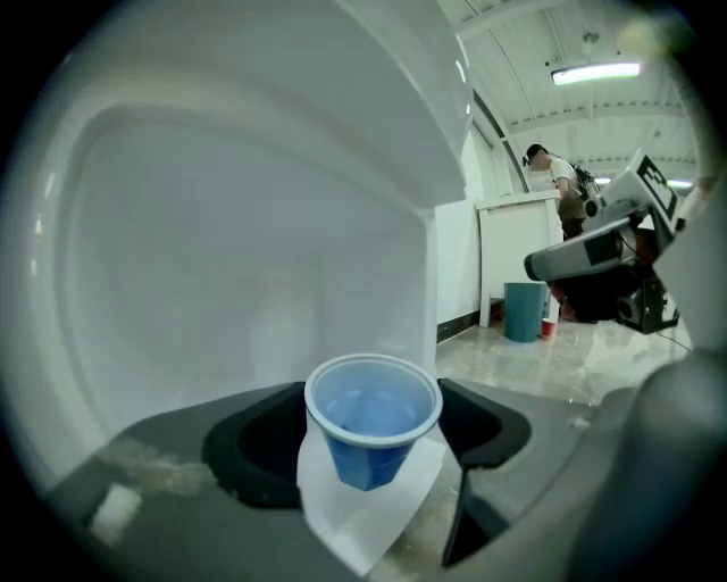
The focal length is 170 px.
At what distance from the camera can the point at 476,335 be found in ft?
2.608

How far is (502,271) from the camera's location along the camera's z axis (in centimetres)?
82.4

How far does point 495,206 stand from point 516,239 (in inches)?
9.03

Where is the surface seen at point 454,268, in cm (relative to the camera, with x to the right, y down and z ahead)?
(42.5, -13.0, 75.1)

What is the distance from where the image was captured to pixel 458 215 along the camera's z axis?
760 millimetres

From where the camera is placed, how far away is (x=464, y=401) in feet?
0.235

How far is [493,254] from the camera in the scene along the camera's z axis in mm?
851

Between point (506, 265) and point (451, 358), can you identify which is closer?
point (451, 358)

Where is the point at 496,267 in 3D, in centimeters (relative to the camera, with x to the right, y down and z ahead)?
(76.7, -16.7, 84.6)

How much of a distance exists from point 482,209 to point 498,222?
0.407 ft

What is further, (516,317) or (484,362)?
(516,317)

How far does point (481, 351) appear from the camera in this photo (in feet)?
2.032

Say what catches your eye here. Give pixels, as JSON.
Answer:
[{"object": "blue cup", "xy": [372, 427]}]

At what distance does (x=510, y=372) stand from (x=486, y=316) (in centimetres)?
54.8

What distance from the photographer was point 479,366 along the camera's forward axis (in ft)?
1.691

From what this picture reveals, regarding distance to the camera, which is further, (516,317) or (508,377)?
(516,317)

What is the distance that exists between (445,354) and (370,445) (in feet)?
2.234

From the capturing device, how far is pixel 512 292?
0.644 meters
